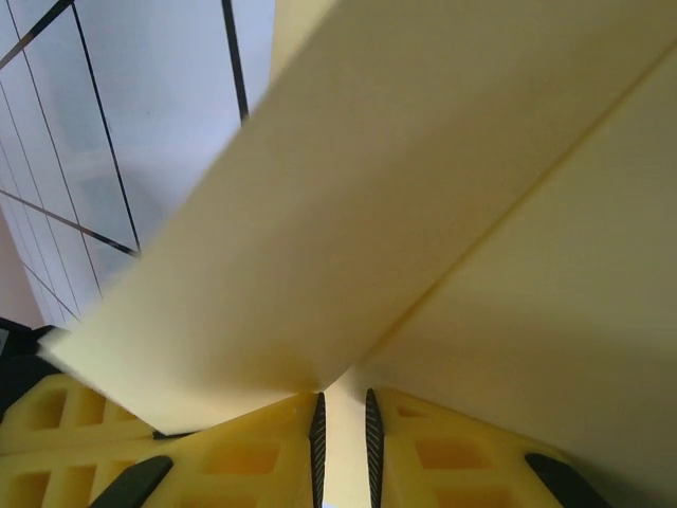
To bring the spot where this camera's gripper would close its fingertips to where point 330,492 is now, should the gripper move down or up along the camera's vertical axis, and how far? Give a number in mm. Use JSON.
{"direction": "down", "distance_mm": 35}

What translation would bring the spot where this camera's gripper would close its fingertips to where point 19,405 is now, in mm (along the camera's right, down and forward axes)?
(-86, 4, 16)

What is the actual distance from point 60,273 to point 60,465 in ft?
1.03

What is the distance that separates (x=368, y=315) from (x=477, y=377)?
0.87 inches

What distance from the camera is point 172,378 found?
86 millimetres

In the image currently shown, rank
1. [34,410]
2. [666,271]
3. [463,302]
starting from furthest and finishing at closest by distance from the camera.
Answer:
[34,410], [463,302], [666,271]

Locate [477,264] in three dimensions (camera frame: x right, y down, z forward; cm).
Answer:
(2.2, 0.1, 6.6)

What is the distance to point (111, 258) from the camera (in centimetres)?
22.0

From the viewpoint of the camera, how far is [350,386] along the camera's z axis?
0.321 feet

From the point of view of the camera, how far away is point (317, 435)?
0.08 metres

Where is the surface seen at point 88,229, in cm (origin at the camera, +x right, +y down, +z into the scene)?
(-14.3, -1.7, 23.7)

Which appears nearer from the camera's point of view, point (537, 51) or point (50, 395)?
point (537, 51)

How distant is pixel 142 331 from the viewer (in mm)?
76

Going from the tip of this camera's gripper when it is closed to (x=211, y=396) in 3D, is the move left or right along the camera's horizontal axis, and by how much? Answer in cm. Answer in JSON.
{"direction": "left", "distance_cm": 3.0}

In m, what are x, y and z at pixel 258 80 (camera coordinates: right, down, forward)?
(-0.017, -0.038, 0.089)

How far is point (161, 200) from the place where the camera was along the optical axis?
14.7 centimetres

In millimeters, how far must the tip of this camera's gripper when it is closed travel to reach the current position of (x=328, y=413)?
17

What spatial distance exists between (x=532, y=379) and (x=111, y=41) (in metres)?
0.15

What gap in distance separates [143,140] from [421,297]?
0.12 m

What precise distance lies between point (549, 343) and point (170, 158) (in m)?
0.12

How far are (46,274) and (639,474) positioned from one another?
1.661 feet

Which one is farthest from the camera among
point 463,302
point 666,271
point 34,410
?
point 34,410

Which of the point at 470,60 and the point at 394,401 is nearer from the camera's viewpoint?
the point at 470,60

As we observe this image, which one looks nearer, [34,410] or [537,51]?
[537,51]

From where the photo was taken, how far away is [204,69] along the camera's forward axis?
0.333 feet

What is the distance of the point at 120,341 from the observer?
3.04 inches

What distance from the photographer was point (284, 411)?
0.258 feet
